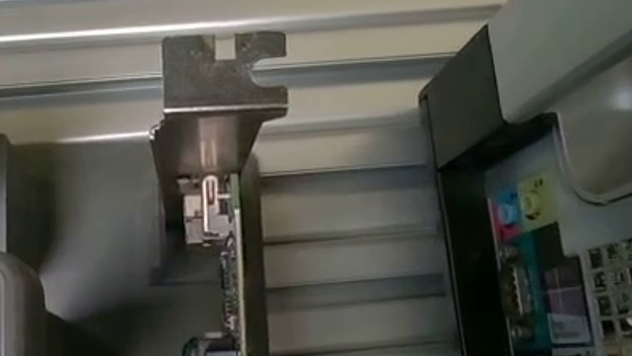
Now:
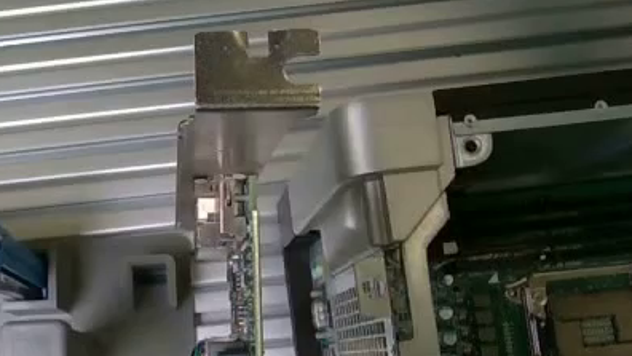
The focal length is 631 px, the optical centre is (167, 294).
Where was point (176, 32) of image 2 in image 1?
out of view
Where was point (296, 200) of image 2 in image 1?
[534, 39]
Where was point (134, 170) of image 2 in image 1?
[157, 32]
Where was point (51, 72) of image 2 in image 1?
out of view
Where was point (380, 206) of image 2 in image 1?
out of view
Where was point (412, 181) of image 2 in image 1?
out of view
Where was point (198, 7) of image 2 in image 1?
out of view
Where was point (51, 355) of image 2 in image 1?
out of view
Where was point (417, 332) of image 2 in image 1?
out of view
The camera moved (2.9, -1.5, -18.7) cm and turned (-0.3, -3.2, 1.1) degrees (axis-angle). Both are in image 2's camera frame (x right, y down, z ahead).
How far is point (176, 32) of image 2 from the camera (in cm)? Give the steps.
In image 1: out of view, so can't triangulate
Depth by eye ≈ 42.6 cm
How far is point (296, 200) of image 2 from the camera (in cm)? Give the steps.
In image 1: (534, 39)
Lens distortion: small
With the camera's turn undone = (534, 39) rotated by (0.3, 3.2, -1.1) degrees = (578, 19)
Parallax in x = 578 − 296 = 282 px
Pixels from centre = 578 − 167 = 411 px
Depth = (focal length × move right − pixels from centre × move ahead) / parallax = (631 × 2.9 − 411 × (-18.7)) / 282 = (1829.9 − (-7685.7)) / 282 = 9515.6 / 282 = 33.7 cm
